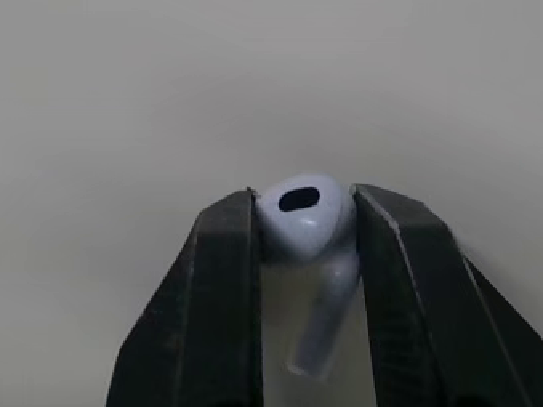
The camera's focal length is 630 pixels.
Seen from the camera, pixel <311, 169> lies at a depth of 108 mm.
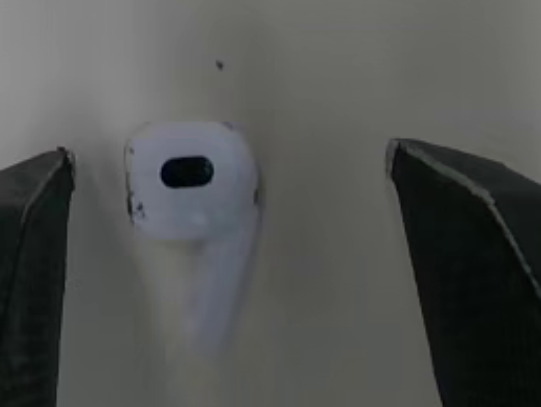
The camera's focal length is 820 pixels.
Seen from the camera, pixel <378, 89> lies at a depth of 111 mm.
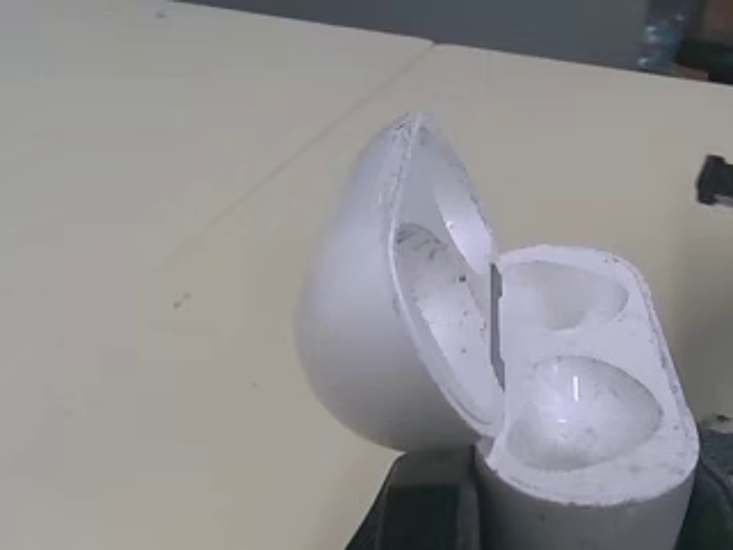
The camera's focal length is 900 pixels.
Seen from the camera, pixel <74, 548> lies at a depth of 235 mm.
